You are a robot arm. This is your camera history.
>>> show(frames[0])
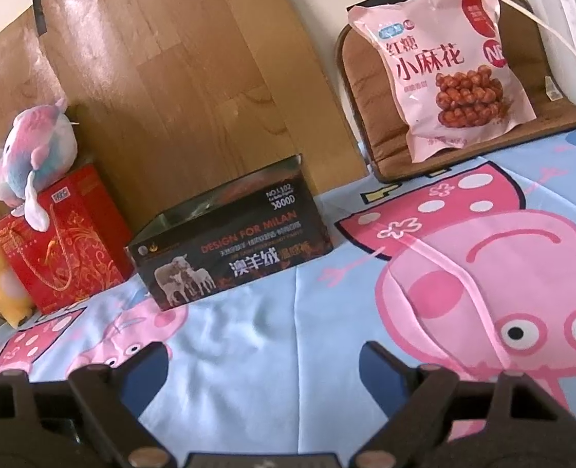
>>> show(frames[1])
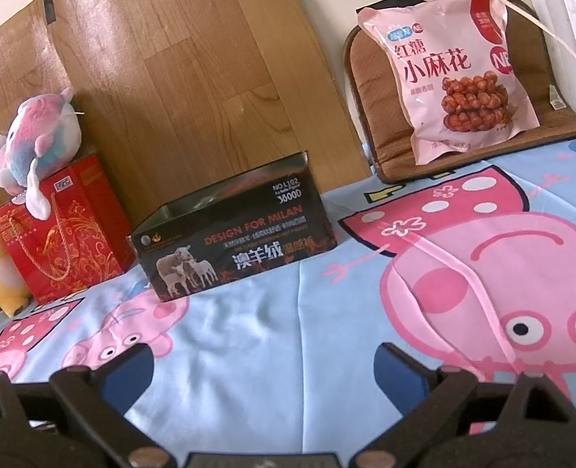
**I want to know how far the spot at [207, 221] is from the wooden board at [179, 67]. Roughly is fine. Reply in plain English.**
I get 12 inches.

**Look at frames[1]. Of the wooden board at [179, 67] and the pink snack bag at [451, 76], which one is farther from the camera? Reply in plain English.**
It would be the wooden board.

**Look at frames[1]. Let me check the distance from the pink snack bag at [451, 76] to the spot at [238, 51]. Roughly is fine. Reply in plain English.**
It comes to 12 inches.

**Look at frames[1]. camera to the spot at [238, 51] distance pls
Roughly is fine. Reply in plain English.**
21 inches, roughly.

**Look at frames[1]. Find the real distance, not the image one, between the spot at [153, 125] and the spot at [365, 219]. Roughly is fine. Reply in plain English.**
Looks like 15 inches.

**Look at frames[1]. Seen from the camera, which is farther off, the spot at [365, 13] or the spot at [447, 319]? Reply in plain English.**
It would be the spot at [365, 13].

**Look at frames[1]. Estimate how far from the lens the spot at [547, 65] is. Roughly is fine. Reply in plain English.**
It's roughly 20 inches from the lens.

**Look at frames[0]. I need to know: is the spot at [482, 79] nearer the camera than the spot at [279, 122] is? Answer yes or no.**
Yes.

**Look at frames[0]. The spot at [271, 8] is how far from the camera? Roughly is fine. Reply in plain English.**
Maybe 19 inches.

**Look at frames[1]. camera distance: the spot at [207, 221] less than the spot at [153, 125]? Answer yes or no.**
Yes.

